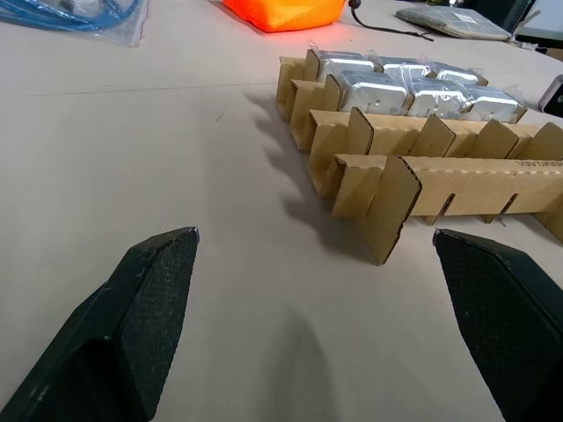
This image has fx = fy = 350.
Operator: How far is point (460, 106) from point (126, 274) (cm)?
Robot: 24.5
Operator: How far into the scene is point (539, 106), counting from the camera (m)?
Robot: 0.420
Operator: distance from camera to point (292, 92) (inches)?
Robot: 10.1
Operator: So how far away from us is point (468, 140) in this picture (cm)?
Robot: 23.1
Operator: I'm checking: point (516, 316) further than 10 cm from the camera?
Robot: nope
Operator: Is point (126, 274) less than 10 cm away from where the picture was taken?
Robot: yep
